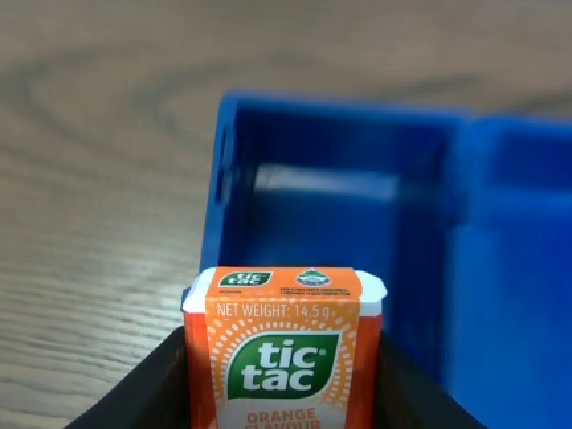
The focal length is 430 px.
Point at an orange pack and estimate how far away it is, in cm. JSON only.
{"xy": [284, 323], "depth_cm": 7.6}
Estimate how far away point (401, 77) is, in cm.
25.2
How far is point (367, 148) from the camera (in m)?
0.20
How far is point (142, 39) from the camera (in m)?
0.29
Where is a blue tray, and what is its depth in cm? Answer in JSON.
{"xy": [522, 223], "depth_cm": 23.0}
